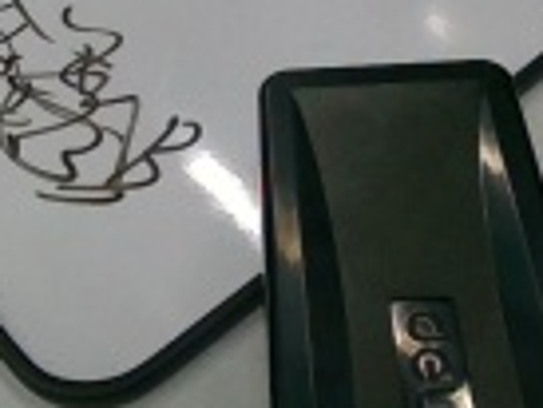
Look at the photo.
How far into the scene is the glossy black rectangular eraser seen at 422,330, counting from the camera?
~0.13 meters
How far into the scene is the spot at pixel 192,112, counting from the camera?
~0.20 meters
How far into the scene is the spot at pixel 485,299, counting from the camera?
~0.14 meters
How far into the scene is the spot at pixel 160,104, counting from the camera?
~0.20 meters
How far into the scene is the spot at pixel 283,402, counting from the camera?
~0.13 meters
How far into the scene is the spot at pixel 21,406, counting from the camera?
~0.16 meters
